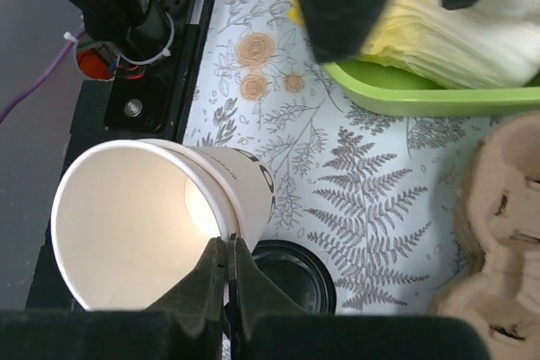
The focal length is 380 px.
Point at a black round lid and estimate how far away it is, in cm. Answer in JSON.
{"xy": [290, 265], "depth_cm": 31.2}
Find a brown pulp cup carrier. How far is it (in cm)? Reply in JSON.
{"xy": [496, 299], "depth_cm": 23.3}
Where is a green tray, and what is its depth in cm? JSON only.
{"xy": [384, 90], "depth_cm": 25.8}
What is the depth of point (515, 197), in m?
0.269
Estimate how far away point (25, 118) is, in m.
0.439
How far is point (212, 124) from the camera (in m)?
0.375
